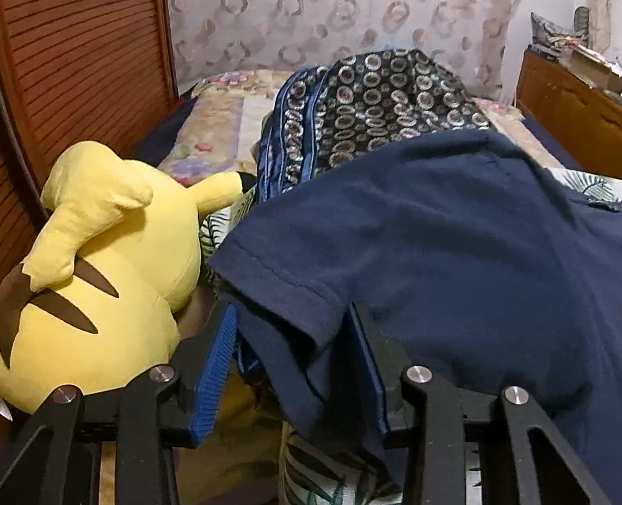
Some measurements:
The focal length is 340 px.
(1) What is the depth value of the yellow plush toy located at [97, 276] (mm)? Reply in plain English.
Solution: That's 297 mm.
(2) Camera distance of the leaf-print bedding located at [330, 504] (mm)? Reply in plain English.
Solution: Approximately 115 mm.
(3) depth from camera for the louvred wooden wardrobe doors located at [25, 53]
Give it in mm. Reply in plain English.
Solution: Roughly 308 mm from the viewpoint.
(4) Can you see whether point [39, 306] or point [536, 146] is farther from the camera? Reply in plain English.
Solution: Point [536, 146] is deeper.
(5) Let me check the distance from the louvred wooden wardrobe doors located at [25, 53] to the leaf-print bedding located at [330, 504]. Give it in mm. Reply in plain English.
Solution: roughly 638 mm
